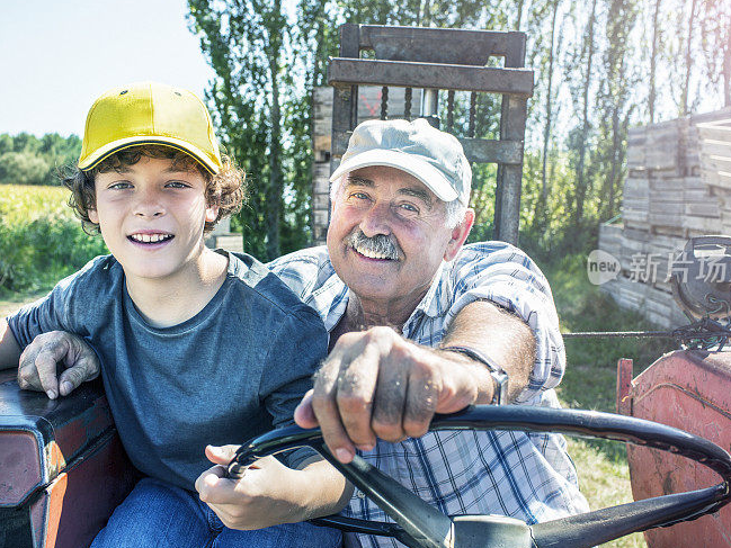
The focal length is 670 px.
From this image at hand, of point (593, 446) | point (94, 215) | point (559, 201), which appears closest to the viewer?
point (94, 215)

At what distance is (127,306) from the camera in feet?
5.49

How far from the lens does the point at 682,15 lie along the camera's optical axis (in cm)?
958

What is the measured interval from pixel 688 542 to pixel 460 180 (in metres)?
1.03

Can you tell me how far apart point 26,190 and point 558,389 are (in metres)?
21.5

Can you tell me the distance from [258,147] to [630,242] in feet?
15.2

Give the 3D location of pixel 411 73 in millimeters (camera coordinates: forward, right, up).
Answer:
(2605, 182, 789)

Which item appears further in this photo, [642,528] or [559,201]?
[559,201]

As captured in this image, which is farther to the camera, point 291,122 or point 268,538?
point 291,122

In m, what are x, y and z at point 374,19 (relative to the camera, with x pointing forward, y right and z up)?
(9.75, 0.13, 3.75)

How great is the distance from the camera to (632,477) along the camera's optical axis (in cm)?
195

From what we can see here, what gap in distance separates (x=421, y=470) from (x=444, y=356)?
2.18 ft

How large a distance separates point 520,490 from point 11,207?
46.5 feet

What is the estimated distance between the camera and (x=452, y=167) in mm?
1689

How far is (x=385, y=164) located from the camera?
1.58 meters

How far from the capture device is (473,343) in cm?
115

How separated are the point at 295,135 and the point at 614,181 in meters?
5.39

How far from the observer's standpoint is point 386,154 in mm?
1599

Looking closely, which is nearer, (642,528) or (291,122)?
(642,528)

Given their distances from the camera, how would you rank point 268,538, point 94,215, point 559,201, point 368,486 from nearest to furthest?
point 368,486 → point 268,538 → point 94,215 → point 559,201

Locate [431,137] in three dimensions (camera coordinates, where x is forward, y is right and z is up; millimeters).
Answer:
(1661, 167, 342)

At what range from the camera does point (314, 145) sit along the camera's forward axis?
633 centimetres

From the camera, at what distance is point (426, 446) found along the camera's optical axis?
1565mm
